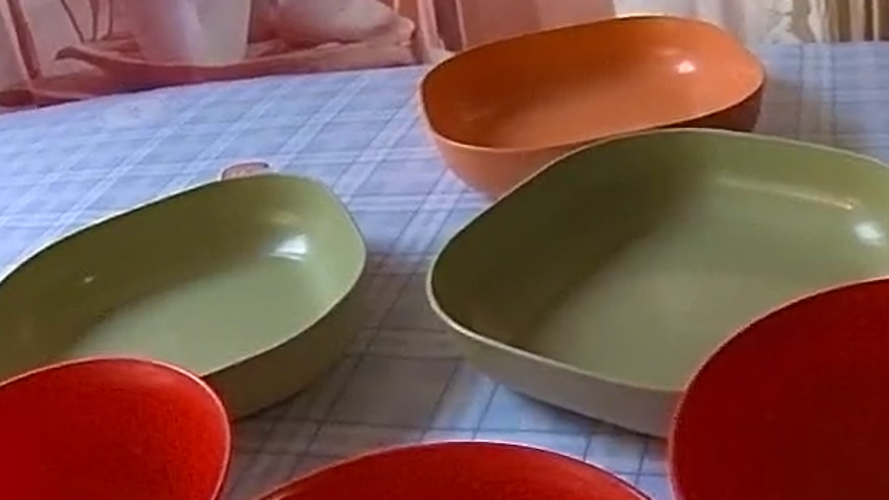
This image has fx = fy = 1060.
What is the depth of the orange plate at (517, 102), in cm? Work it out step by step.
Real span ≈ 15.8 cm
Edges: (432, 134), (748, 52)
Span in pixels = √((748 − 432)² + (134 − 52)²) = 326 px
Distance from the camera = focal length × real span / span in pixels = 1060 × 15.8 / 326 = 51.4 cm
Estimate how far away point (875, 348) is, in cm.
26.6
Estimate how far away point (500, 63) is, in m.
0.54
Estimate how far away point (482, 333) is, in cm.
34.4
